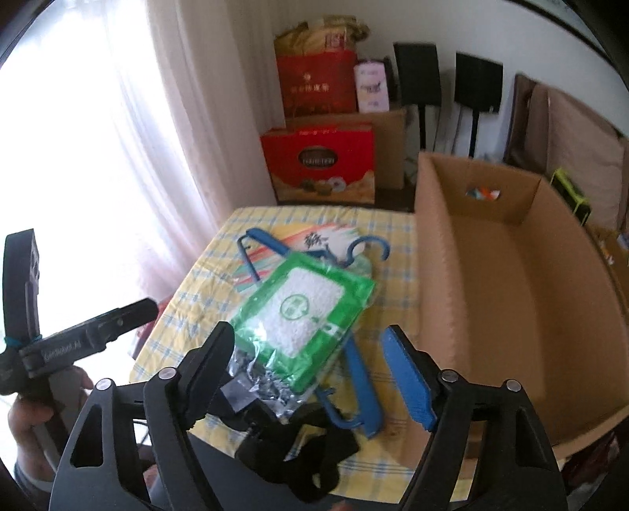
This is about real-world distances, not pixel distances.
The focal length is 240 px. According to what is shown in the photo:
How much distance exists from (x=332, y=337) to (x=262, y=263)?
0.575 ft

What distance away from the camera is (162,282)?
534 mm

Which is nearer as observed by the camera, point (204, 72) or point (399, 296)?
point (399, 296)

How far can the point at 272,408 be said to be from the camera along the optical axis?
0.195 m

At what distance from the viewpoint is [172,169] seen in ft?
1.311

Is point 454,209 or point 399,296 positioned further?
point 454,209

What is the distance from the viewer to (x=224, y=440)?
0.190 meters

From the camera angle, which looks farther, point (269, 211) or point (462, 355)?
point (269, 211)

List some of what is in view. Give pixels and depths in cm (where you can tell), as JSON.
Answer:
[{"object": "blue hanger", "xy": [360, 377]}, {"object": "open cardboard box", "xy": [511, 307], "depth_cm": 22.8}, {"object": "yellow checked tablecloth", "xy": [205, 287], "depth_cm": 34.6}, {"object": "green sachet", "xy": [305, 315], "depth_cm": 24.4}]

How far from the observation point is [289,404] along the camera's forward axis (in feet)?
0.636

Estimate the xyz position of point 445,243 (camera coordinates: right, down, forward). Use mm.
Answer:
(114, -15, 178)

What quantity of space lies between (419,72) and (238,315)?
80.7 cm

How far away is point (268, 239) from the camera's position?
378 millimetres

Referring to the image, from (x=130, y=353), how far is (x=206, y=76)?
0.638 metres

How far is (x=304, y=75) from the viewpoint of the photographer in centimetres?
55.6

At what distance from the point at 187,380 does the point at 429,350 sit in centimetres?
17.5

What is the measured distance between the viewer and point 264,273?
0.341m

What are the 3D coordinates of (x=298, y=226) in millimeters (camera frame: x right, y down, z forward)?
(-15, -58, 403)
